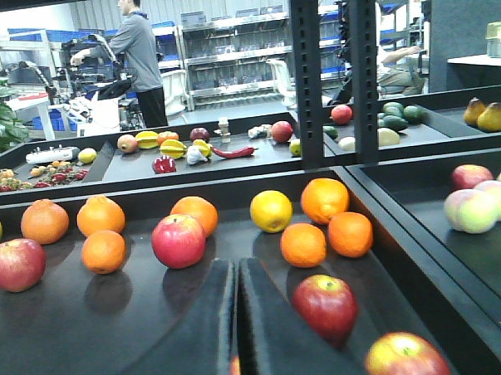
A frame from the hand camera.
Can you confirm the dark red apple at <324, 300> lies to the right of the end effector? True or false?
true
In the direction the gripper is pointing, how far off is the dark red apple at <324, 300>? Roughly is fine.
Roughly 29 cm.
